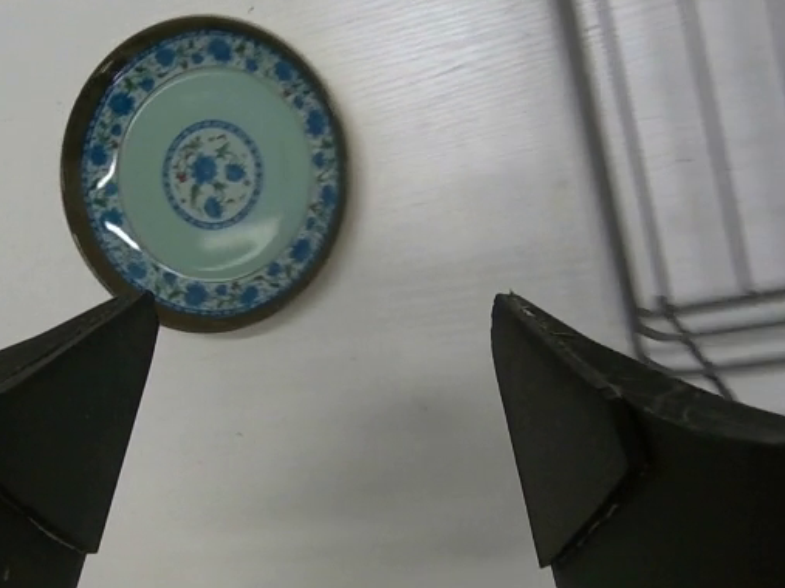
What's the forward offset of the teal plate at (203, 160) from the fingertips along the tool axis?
5.5 in
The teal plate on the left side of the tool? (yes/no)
yes
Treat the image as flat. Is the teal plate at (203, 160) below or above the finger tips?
above
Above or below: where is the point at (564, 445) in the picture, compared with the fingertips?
below
